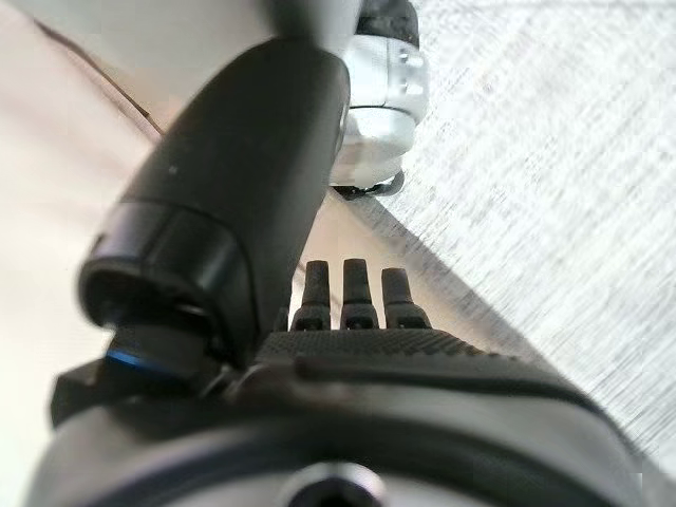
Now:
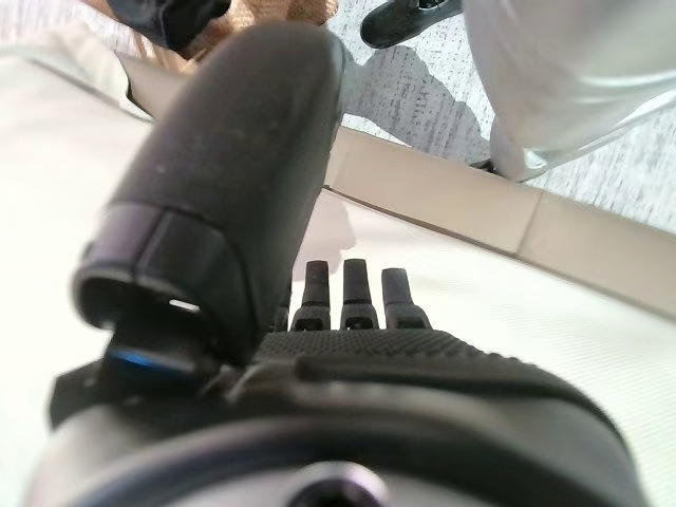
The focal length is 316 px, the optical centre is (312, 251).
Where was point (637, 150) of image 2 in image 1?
[470, 205]
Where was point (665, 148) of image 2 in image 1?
[492, 212]
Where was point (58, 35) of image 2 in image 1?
out of view
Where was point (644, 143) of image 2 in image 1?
[478, 201]
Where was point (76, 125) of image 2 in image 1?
out of view
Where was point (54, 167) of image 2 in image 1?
out of view
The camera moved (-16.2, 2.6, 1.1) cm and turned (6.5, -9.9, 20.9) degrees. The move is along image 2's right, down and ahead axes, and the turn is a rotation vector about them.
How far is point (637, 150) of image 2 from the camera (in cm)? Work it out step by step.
Same point in image 1: (470, 205)
Lens distortion: small
Without the rotation = (470, 205) rotated by (-6.5, 9.9, -20.9) degrees = (516, 170)
Disparity in x = 516 - 637 = -121 px
Pixels from centre = 516 - 312 = 204 px
Depth = (focal length × move right - pixels from centre × move ahead) / disparity = (316 × (-16.2) - 204 × 1.1) / (-121) = (-5119.2 - 224.4) / (-121) = -5343.6 / (-121) = 44.2 cm
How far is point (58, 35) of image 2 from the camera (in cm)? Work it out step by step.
Same point in image 1: out of view, so can't triangulate
Estimated depth ≈ 50.3 cm
